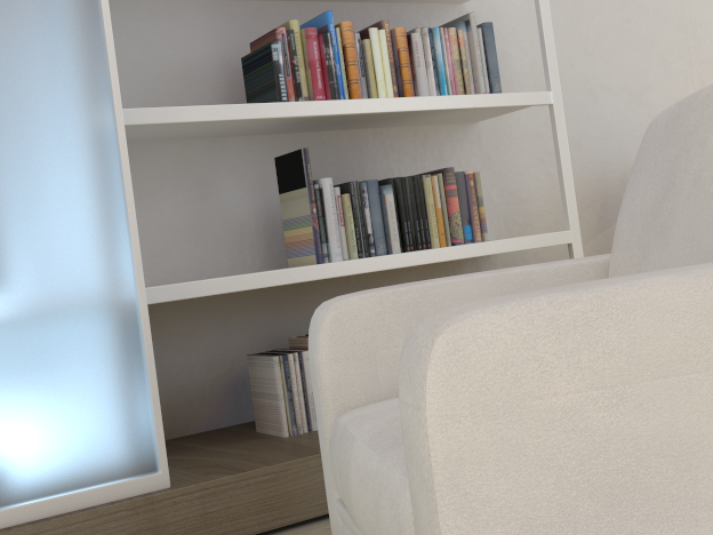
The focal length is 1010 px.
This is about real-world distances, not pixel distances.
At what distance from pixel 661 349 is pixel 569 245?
2.26m

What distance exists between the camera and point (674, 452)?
3.72 ft

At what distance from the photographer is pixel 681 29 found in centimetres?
434

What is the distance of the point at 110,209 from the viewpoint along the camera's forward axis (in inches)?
92.0

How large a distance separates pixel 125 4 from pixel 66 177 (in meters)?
1.00

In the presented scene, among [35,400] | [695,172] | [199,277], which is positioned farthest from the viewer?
[199,277]

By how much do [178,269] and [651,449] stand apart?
219 cm

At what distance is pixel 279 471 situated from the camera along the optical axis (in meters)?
2.49

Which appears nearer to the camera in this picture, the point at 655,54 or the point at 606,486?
the point at 606,486

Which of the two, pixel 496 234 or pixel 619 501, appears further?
pixel 496 234

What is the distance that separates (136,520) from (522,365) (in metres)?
1.45

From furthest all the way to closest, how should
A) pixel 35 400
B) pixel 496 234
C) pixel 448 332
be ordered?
pixel 496 234
pixel 35 400
pixel 448 332

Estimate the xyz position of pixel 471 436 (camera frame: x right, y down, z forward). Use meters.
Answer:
(0.12, 0.18, 1.09)

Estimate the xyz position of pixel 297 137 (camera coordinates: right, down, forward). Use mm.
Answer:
(-196, -432, 3362)

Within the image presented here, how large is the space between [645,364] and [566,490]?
0.17 meters

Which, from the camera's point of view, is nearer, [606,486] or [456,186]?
[606,486]

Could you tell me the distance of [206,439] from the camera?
2992 mm

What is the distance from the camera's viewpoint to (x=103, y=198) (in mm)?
2329

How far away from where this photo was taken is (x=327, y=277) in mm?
2868

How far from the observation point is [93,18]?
2.34 meters

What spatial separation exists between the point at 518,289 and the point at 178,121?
116 cm

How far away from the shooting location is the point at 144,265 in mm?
3073

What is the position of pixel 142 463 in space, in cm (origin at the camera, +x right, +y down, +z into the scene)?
(-49, 45, 234)
